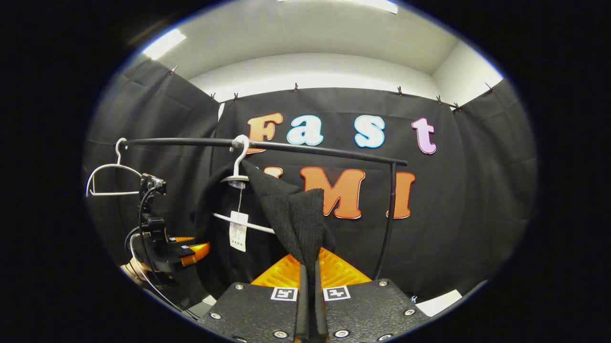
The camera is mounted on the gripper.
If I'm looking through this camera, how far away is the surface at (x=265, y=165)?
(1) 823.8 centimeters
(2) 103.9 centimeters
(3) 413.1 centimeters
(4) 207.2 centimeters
(2)
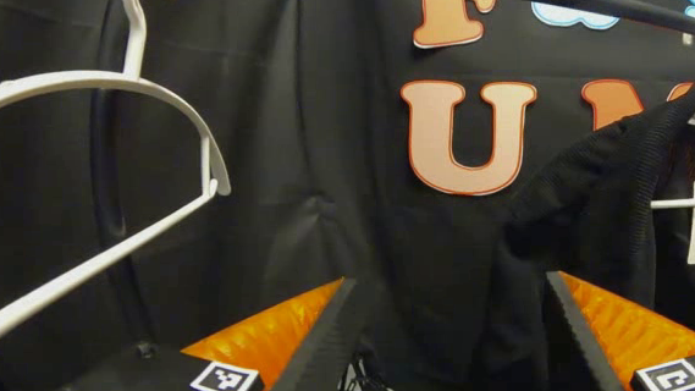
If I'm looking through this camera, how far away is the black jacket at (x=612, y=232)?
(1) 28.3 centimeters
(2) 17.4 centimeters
(1)
